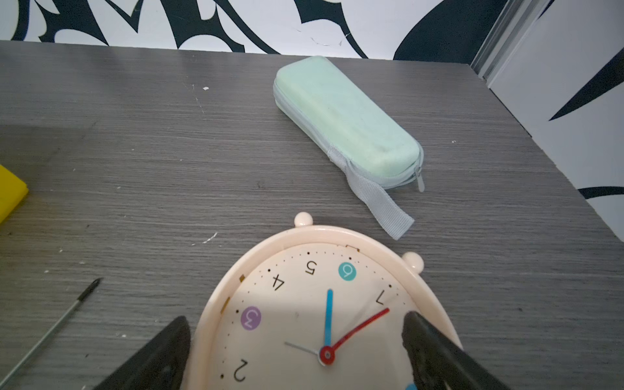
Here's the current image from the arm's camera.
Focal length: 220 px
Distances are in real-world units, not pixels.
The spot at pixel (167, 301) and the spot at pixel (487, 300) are 21.2 cm apart.
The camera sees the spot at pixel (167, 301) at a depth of 14.1 cm.
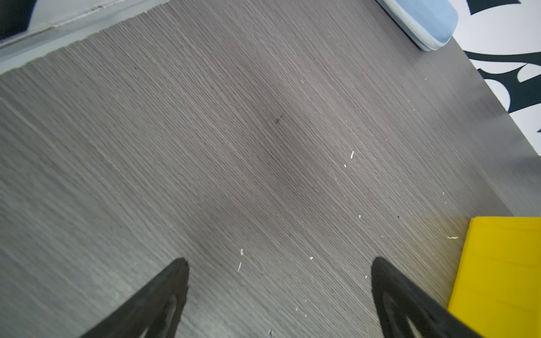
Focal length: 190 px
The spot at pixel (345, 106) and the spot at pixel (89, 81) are 25.1 cm apart.
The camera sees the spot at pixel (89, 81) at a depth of 15.0 cm.
